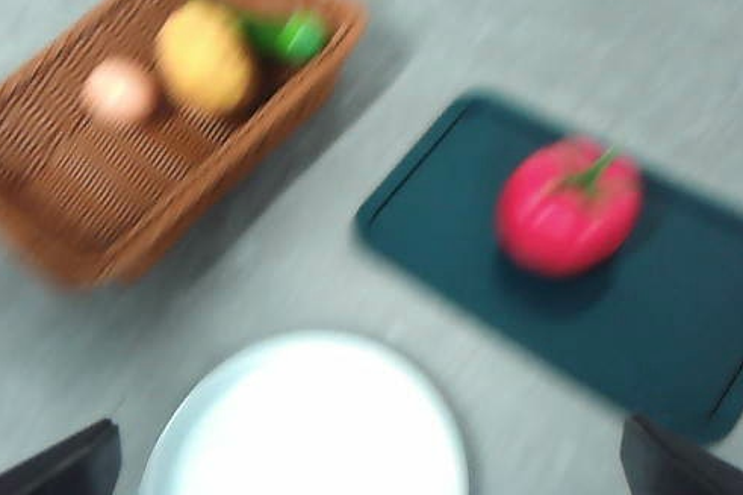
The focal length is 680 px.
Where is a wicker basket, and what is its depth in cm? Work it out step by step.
Position in the image: (91, 200)
Edge pixels: (82, 20), (236, 182)
Size in the image = sqrt((236 - 82)^2 + (182 - 20)^2) = 224 px
Actual size: about 17.5 cm
Distance = focal length * actual size / size in the image = 680 * 17.5 / 224 = 53.1 cm
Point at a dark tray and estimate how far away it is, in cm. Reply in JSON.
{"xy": [677, 326], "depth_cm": 41.7}
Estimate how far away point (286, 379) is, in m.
0.43
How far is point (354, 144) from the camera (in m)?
0.52
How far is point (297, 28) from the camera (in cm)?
47.1
